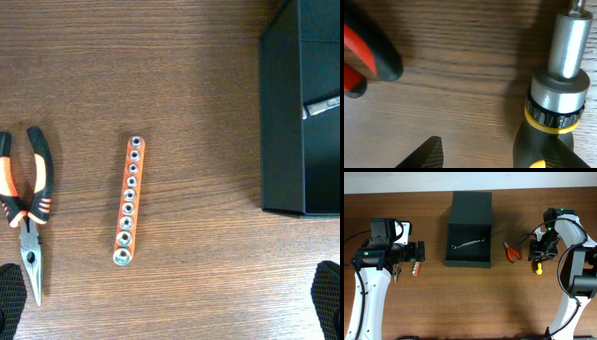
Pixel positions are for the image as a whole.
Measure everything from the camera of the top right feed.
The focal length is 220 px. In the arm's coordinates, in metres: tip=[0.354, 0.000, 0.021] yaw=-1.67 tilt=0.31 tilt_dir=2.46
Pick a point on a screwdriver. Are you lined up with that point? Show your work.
Screwdriver: at (560, 82)
Spot straight below the gripper: (503, 95)
Gap right in the picture ≈ 0.023 m
Gap up in the picture ≈ 0.030 m
Picture right, in the arm's axes = (cos(yaw), sin(yaw)) = (cos(-1.67), sin(-1.67)) = (-0.099, -0.995)
Picture up, in the arm's axes = (-sin(yaw), cos(yaw)) = (0.995, -0.099)
Move = gap right × picture right + gap up × picture up = 0.023 × (-0.099, -0.995) + 0.030 × (0.995, -0.099) = (0.028, -0.026) m
New position = tip + move = (0.354, 0.000) + (0.028, -0.026) = (0.382, -0.026) m
Length of the move = √(0.028² + (-0.026)²) = 0.038 m
Lined up (within 0.02 m)? 0.038 ≥ 0.02, so no
